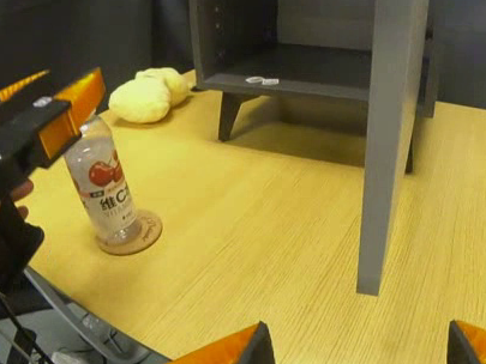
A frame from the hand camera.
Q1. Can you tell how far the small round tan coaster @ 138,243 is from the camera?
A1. 44.9 cm

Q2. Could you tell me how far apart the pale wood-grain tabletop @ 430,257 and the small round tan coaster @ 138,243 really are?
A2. 33.7 cm

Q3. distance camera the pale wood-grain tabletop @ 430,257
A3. 37.8 cm

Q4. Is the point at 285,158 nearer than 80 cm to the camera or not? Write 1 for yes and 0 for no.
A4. 1

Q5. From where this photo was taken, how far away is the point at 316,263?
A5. 39.7 cm

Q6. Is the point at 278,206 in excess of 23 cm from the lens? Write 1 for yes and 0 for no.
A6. 1

